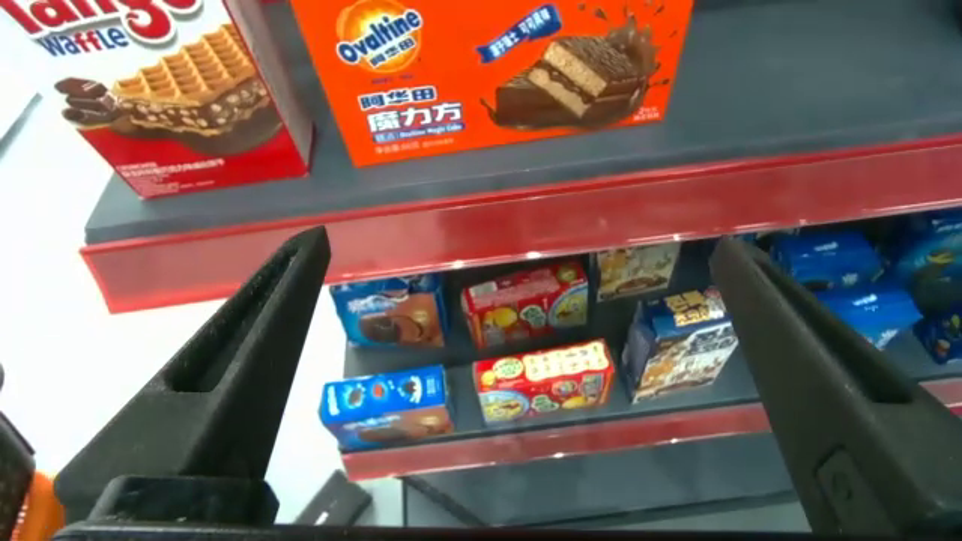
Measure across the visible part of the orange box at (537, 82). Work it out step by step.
Real span ≈ 16.4 cm
Endpoints: (322, 82), (672, 82)
Span in pixels = 672 − 322 = 350 px
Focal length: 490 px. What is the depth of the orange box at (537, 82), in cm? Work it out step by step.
Distance from the camera = focal length × real span ÷ span in pixels = 490 × 16.4 ÷ 350 = 23.0 cm
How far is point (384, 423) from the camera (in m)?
0.515
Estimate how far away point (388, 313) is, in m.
0.590
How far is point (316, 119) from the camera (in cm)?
27.4
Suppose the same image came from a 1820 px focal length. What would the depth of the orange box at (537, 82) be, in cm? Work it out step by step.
Distance from the camera = focal length × real span ÷ span in pixels = 1820 × 16.4 ÷ 350 = 85.3 cm
